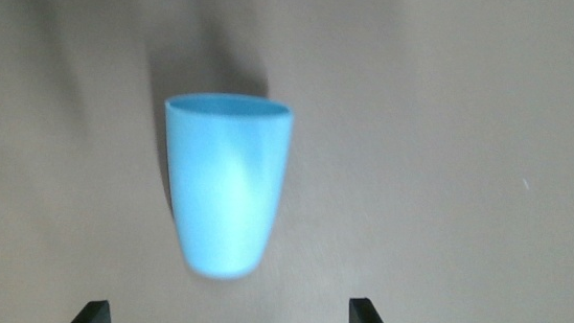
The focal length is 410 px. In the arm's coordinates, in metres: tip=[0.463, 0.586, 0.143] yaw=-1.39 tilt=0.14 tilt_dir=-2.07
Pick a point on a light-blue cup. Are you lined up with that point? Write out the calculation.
Light-blue cup: at (228, 140)
Going straight down, the gripper lands at: (223, 229)
Offset right in the image ≈ 0.003 m
Offset up in the image ≈ 0.057 m
Image right, in the arm's axes = (cos(yaw), sin(yaw)) = (cos(-1.39), sin(-1.39)) = (0.180, -0.984)
Image up, in the arm's axes = (-sin(yaw), cos(yaw)) = (0.984, 0.180)
Move = offset right * image right + offset up * image up = 0.003 * (0.180, -0.984) + 0.057 * (0.984, 0.180) = (0.057, 0.007) m
Target = tip + move = (0.463, 0.586) + (0.057, 0.007) = (0.520, 0.593) m
Distance to move = sqrt(0.057^2 + 0.007^2) = 0.057 m
Lined up (within 0.02 m)? 0.057 >= 0.02, so no
